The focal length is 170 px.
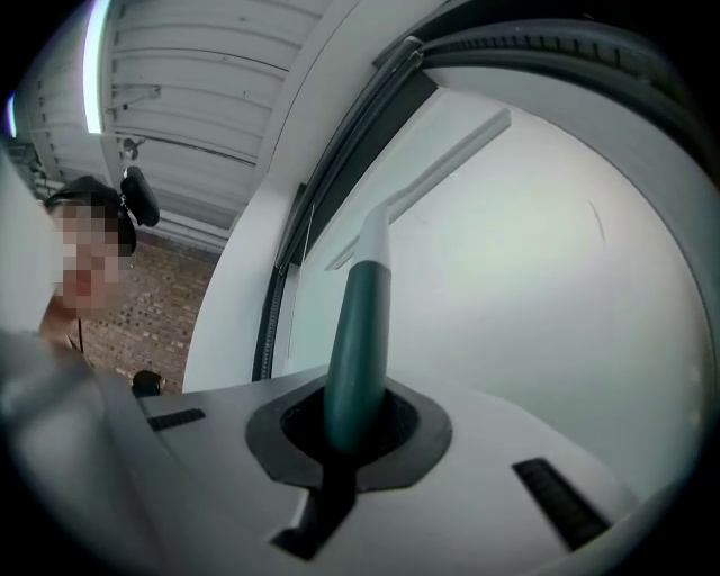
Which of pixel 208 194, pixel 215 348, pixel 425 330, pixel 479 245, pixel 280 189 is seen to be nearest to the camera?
pixel 479 245

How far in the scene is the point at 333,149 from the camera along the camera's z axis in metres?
0.309

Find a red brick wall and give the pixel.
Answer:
(147, 327)

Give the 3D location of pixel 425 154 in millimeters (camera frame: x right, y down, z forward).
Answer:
(104, -197, 213)

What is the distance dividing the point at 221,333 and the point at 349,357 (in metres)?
0.685

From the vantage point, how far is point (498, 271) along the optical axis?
110 mm

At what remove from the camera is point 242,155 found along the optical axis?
1.050 meters

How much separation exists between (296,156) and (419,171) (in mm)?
1092

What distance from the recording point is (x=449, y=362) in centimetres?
12.6

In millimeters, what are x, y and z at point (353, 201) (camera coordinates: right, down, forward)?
(-9, -204, 402)

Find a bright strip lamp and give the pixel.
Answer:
(93, 68)

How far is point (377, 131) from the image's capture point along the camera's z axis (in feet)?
0.948

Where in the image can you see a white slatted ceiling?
[192, 69]

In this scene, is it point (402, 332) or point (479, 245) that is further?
point (402, 332)

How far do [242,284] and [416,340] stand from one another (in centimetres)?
73.1

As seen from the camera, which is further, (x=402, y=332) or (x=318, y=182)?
(x=318, y=182)

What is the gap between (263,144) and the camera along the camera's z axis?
35.03 inches

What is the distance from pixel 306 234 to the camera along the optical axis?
1.778ft

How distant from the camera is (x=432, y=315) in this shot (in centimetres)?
15.4

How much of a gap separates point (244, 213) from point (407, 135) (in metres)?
0.867
